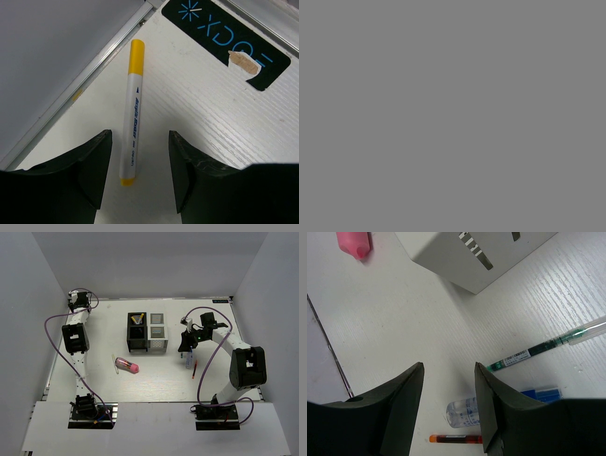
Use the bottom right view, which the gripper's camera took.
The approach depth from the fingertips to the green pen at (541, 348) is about 4.1 cm.
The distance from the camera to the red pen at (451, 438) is 24.9 cm.
